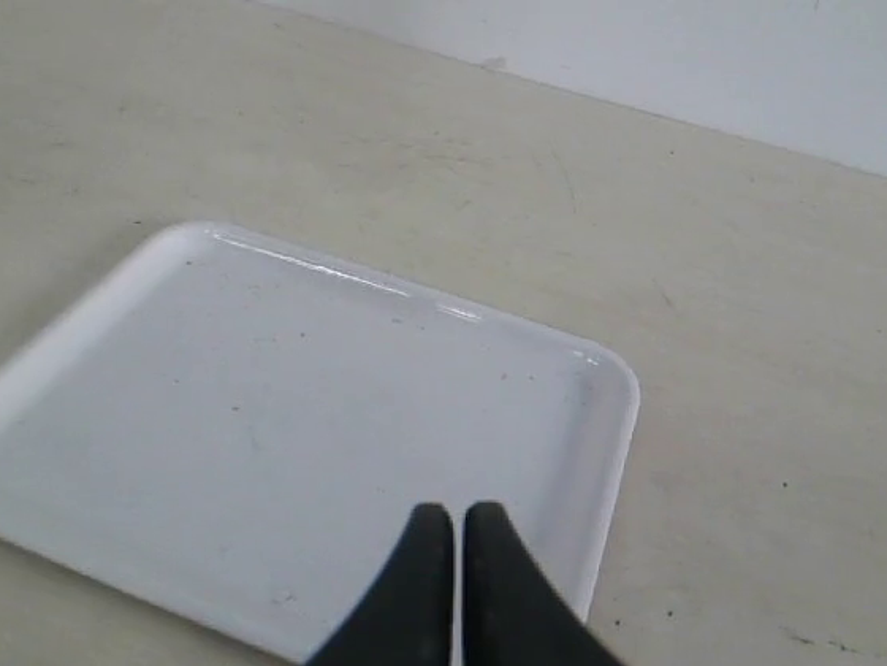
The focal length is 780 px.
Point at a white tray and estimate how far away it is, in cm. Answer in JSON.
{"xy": [219, 440], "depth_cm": 32.9}
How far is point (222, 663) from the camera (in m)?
0.264
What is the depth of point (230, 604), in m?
0.278
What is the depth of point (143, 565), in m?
0.285
